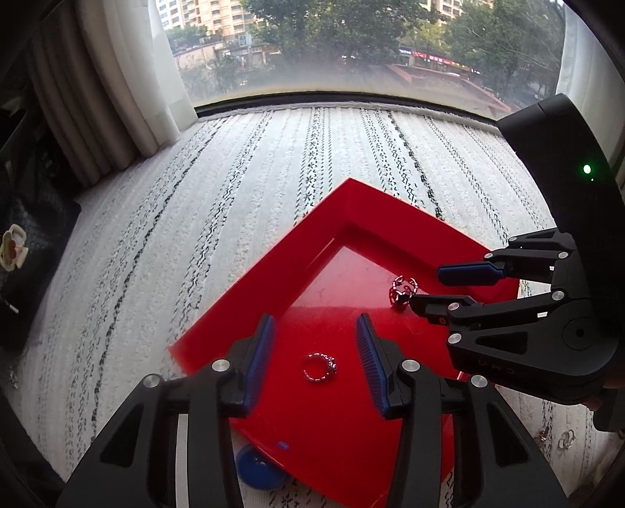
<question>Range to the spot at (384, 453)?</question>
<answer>4.9in</answer>
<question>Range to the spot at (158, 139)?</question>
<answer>15.1in</answer>
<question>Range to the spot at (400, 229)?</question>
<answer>8.2in</answer>
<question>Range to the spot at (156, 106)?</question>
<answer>13.0in</answer>
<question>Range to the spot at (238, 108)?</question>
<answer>18.0in</answer>
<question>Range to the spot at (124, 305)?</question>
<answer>7.9in</answer>
